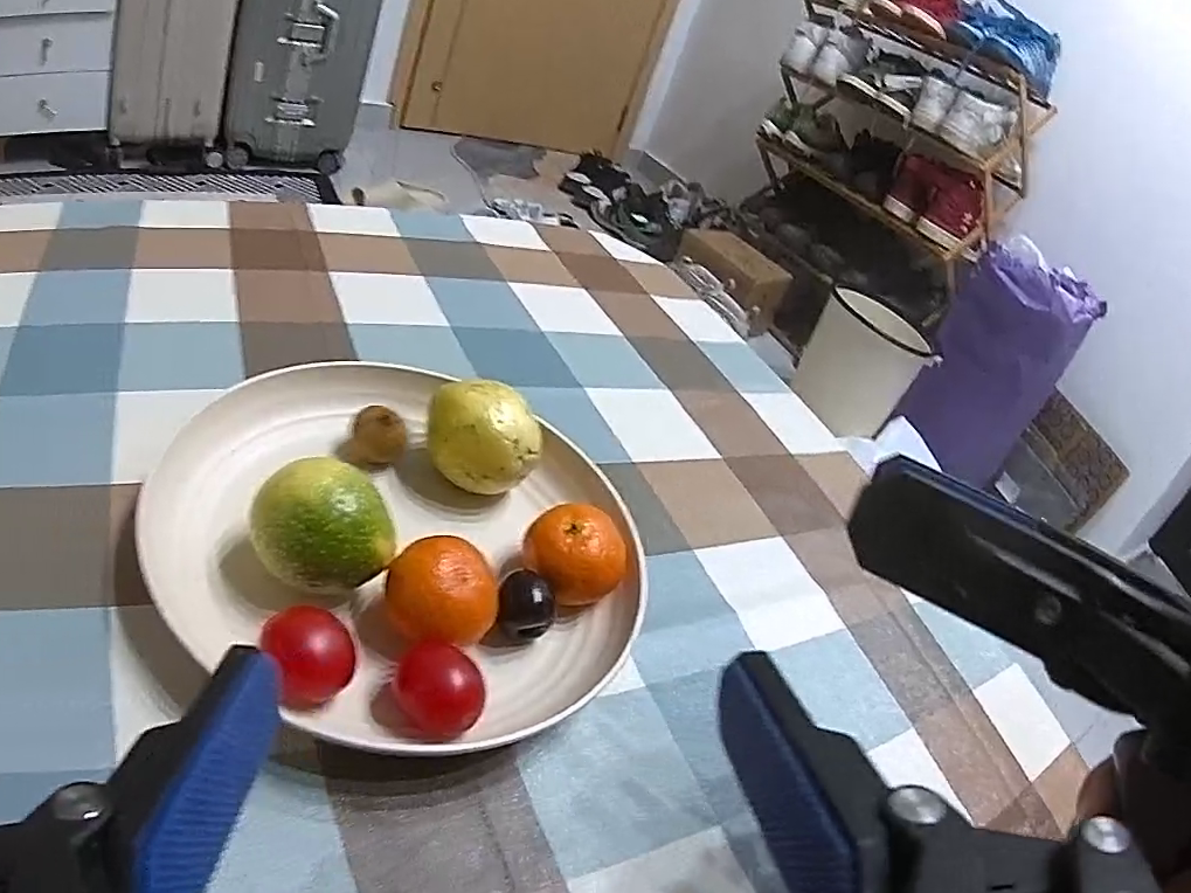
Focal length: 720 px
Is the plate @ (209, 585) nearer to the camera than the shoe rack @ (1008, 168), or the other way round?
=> the plate
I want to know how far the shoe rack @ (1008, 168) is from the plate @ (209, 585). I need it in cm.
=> 170.6 centimetres
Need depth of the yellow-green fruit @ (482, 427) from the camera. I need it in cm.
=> 29.6 centimetres
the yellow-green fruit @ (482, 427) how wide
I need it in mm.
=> 48 millimetres
